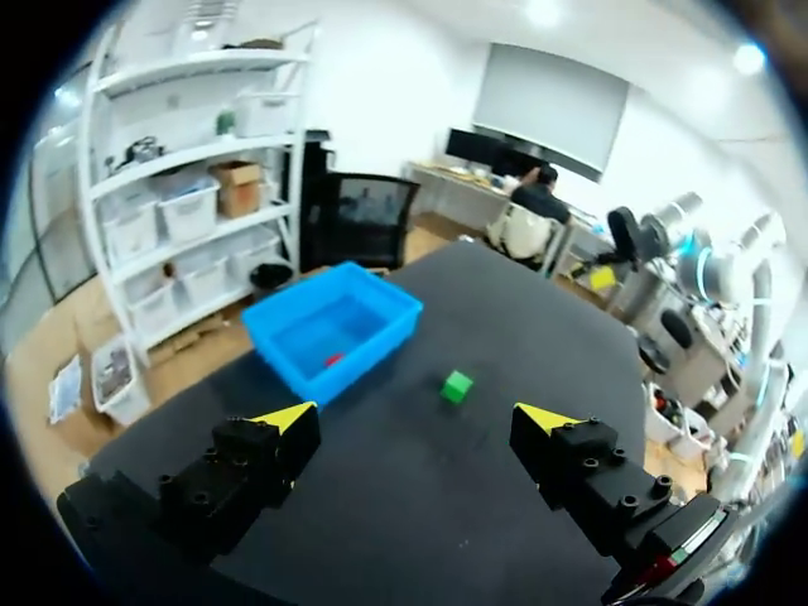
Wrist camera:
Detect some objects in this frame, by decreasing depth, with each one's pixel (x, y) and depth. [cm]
- black computer monitor: [470, 147]; 265.7 cm
- black computer monitor: [509, 160]; 255.7 cm
- white chair: [520, 234]; 187.4 cm
- white plastic bin: [254, 246]; 132.9 cm
- black office chair: [360, 219]; 119.4 cm
- white plastic bin: [202, 272]; 101.1 cm
- brown cardboard box: [239, 195]; 100.2 cm
- white plastic bin: [256, 114]; 82.0 cm
- blue plastic bin: [326, 331]; 42.5 cm
- green cube: [457, 385]; 35.8 cm

